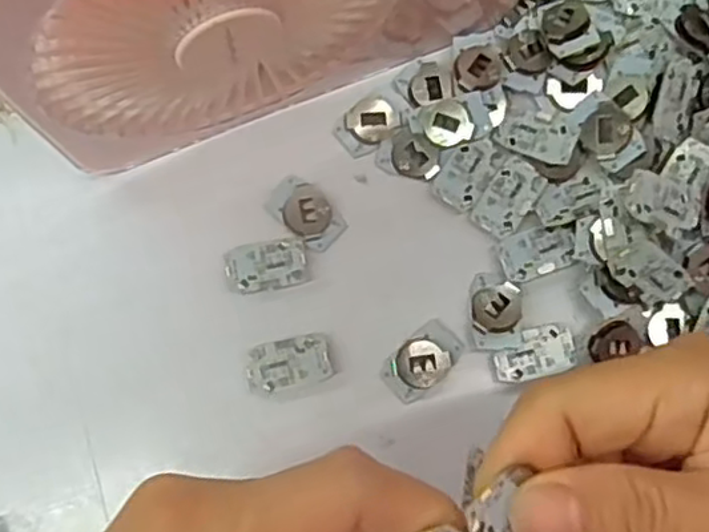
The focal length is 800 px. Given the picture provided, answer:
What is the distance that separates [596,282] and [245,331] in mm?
131

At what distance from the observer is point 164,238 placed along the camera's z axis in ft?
0.991

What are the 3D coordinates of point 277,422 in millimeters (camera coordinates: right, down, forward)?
(-28, 57, 290)

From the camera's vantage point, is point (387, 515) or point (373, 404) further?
point (373, 404)

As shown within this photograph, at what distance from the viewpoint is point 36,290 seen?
0.297 meters

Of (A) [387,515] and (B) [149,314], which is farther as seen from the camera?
(B) [149,314]

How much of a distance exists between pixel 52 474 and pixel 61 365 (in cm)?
4.0

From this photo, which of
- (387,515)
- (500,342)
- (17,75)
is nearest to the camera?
(387,515)

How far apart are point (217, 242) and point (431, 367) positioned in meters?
0.093

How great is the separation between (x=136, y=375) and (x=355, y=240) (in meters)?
0.096

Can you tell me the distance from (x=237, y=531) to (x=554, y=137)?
0.196 m

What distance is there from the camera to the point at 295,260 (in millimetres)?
298

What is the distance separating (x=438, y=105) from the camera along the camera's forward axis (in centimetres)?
30.3

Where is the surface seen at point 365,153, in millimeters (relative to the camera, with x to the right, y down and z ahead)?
(4, -44, 310)

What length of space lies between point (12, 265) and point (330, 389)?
0.422 feet

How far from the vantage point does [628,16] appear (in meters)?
0.310

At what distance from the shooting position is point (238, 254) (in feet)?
0.980

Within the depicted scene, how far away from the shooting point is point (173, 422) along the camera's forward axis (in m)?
0.292

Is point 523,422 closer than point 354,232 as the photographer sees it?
Yes

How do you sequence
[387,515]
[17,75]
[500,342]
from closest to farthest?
[387,515]
[17,75]
[500,342]

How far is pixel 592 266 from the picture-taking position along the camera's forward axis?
294mm

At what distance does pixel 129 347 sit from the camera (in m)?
0.296

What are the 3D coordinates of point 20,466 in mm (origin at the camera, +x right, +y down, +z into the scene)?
(-122, 73, 289)
